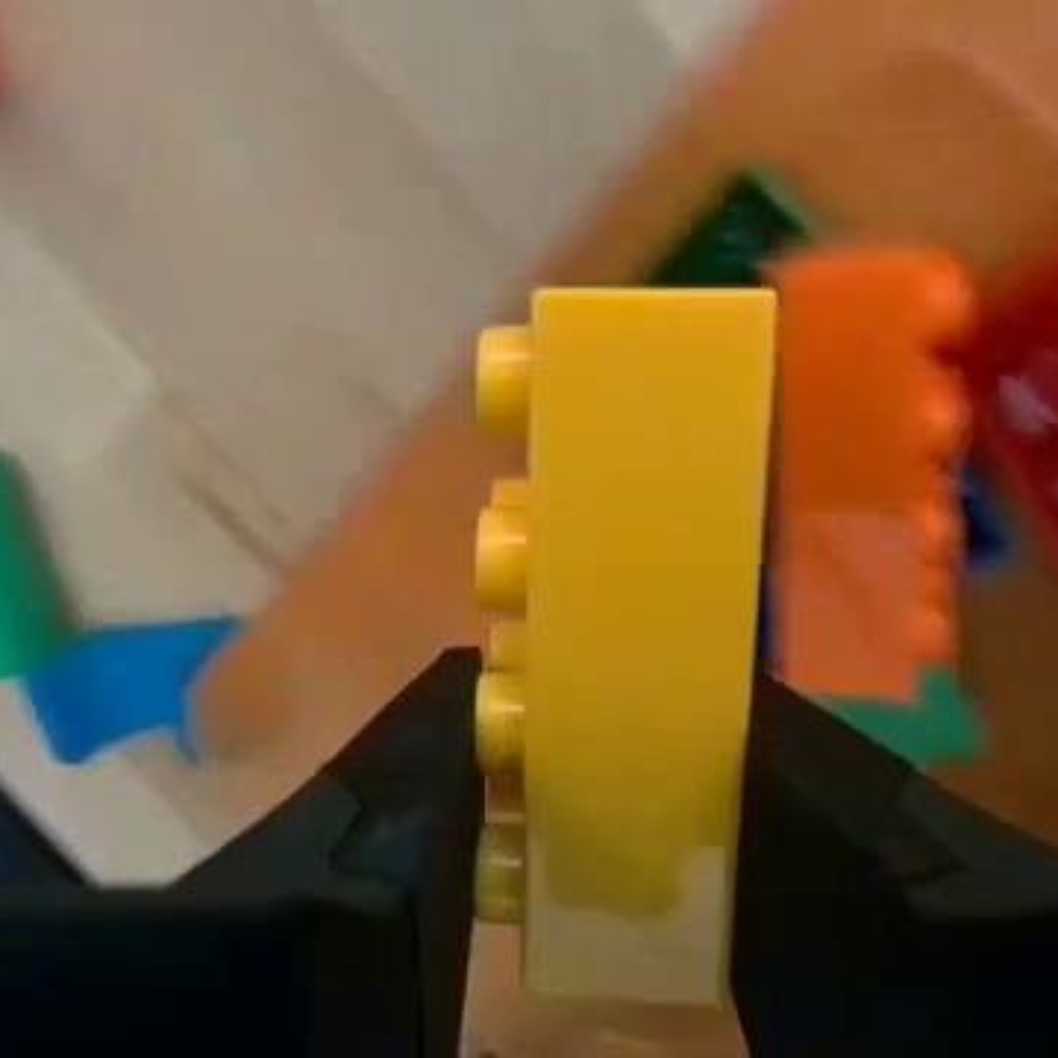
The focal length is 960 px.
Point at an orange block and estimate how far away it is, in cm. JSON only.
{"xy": [871, 304], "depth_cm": 12.2}
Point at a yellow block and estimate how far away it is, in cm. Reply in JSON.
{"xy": [650, 407], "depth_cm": 7.5}
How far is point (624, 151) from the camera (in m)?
0.180
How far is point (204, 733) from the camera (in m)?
0.285
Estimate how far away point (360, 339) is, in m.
0.218
